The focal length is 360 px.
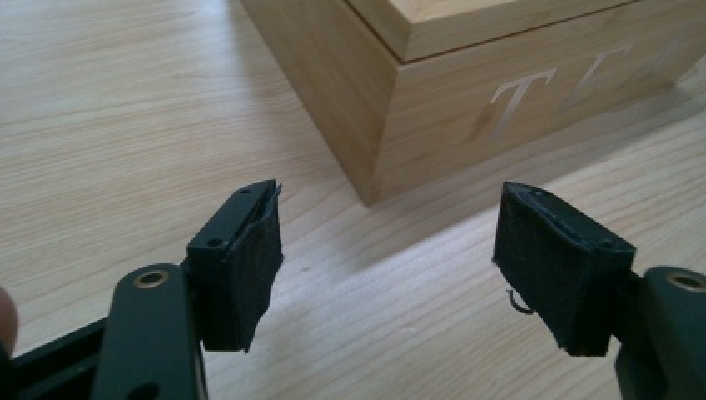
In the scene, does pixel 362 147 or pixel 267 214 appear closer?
pixel 267 214

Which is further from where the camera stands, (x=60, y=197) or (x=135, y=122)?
(x=135, y=122)

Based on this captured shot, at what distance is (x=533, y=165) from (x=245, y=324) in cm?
16.3

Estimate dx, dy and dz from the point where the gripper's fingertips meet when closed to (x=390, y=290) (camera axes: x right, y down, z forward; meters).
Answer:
(0.005, 0.034, 0.031)

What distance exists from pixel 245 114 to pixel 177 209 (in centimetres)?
6.1

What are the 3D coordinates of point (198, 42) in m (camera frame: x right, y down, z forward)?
(-0.091, -0.093, 0.212)

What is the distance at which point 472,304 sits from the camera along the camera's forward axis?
5.62 inches

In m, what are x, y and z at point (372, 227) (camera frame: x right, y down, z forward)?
(0.008, 0.012, 0.157)

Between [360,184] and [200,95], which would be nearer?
[360,184]

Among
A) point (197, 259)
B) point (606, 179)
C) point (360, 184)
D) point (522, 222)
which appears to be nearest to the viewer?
point (197, 259)

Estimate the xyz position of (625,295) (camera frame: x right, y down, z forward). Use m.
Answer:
(0.052, 0.018, 0.069)

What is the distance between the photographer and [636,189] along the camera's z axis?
7.15 inches

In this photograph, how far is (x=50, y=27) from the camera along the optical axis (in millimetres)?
208

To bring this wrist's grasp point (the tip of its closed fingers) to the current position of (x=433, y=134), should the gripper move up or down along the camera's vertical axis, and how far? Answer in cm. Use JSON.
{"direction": "up", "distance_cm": 2.7}

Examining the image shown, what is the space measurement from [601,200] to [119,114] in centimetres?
24.2

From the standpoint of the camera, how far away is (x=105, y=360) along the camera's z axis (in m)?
0.05

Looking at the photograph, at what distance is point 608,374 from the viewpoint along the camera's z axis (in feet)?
0.44

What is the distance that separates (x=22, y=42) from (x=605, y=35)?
28.9cm

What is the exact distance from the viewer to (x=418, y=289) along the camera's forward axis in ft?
0.47

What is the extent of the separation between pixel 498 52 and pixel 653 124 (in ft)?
0.51

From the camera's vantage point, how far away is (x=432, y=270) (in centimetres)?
14.9

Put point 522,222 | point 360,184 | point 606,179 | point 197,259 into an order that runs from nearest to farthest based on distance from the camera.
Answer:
point 197,259, point 522,222, point 360,184, point 606,179

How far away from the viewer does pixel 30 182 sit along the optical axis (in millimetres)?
154

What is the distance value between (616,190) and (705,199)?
0.05m

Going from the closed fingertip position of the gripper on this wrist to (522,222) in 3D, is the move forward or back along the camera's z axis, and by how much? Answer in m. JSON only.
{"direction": "back", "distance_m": 0.020}

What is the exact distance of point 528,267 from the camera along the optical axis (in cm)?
8.9

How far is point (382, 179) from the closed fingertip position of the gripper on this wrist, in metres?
0.04
